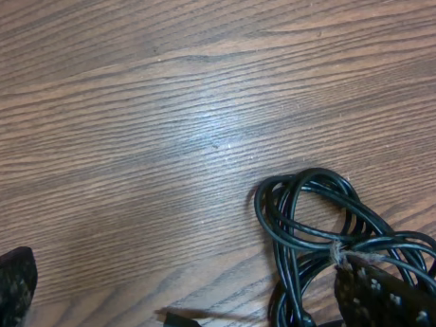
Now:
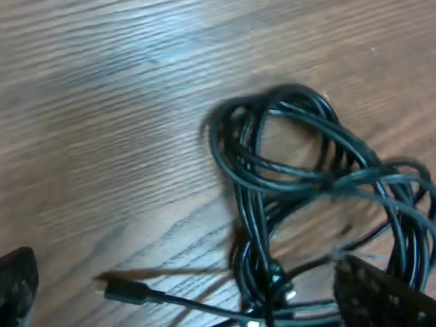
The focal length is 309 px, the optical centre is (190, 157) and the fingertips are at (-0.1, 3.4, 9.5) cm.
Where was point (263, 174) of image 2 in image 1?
[296, 234]
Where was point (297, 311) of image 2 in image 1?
out of view
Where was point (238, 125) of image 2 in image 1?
[277, 196]
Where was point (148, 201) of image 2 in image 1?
[203, 251]
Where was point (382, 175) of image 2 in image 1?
[394, 243]
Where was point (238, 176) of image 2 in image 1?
[276, 235]
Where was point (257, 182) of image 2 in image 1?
[291, 240]
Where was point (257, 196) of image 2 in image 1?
[291, 252]
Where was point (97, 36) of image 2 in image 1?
[177, 128]
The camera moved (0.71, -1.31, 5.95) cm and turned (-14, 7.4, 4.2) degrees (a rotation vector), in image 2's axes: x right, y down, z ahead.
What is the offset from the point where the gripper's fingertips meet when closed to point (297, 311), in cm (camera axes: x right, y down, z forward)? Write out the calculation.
Match in image 1: out of view, so can't triangulate
Estimated depth ≈ 20.5 cm
Right of the camera = (x − centre x) × depth ÷ focal length = (297 − 190) × 20.5 ÷ 309 = 7.1 cm
Down from the camera = (y − centre y) × depth ÷ focal length = (311 − 157) × 20.5 ÷ 309 = 10.2 cm
From the fingertips = (right, down, depth) − fingertips = (7.1, 10.2, 20.5) − (-0.1, 3.4, 9.5) = (7.2, 6.8, 11.0) cm
Would closing now pinch that exact spot? no
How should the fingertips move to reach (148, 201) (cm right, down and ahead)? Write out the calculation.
Match in image 1: (203, 251)
Lens distortion: small
With the camera's turn undone = (203, 251) rotated by (14, -7.4, -4.2) degrees = (167, 173)
Shift in y = 173 − 201 = -28 px
Pixels from centre = 173 − 157 = 16 px
Depth = (focal length × move down − pixels from centre × move ahead) ÷ shift = (309 × (-1.31) − 16 × 5.95) ÷ (-28) = (-404.79 − 95.2) ÷ (-28) = -499.99 ÷ (-28) = 17.9 cm
Right of the camera = (x − centre x) × depth ÷ focal length = (148 − 190) × 17.9 ÷ 309 = -2.4 cm
Down from the camera = (y − centre y) × depth ÷ focal length = (201 − 157) × 17.9 ÷ 309 = 2.5 cm
From the fingertips = (right, down, depth) − fingertips = (-2.4, 2.5, 17.9) − (-0.1, 3.4, 9.5) = (-2.3, -0.9, 8.4) cm
Would closing now pinch that exact spot? no
